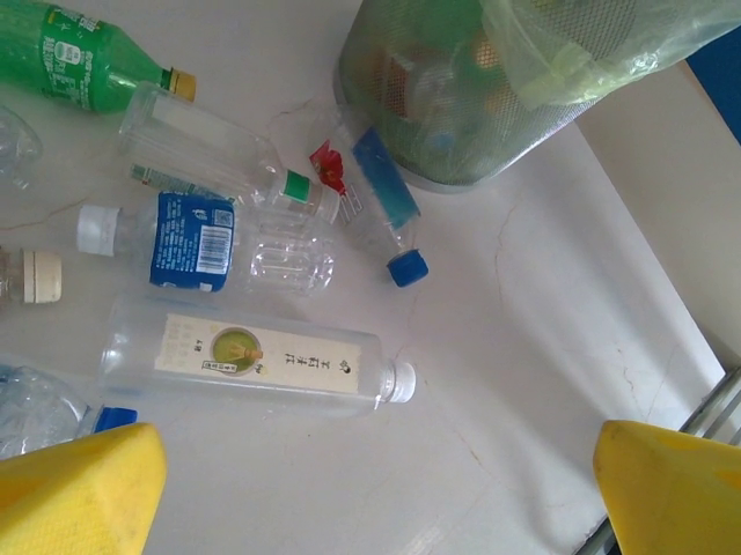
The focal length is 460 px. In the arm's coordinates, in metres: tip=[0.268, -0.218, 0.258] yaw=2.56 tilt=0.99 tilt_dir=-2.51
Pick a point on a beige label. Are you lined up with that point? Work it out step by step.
Beige label: pixel (249, 353)
Going straight down, the gripper lands at: (203, 479)
Error right in the image ≈ 0.008 m
Error up in the image ≈ 0.068 m
Image right, in the arm's axes = (cos(yaw), sin(yaw)) = (cos(2.56), sin(2.56)) = (-0.836, 0.549)
Image up, in the arm's axes = (-sin(yaw), cos(yaw)) = (-0.549, -0.836)
Move = error right × image right + error up × image up = 0.008 × (-0.836, 0.549) + 0.068 × (-0.549, -0.836) = (-0.044, -0.052) m
Goal = tip + move = (0.268, -0.218) + (-0.044, -0.052) = (0.224, -0.270) m
Distance to move = √((-0.044)² + (-0.052)²) = 0.068 m
Lined up (within 0.02 m)? 0.068 ≥ 0.02, so no
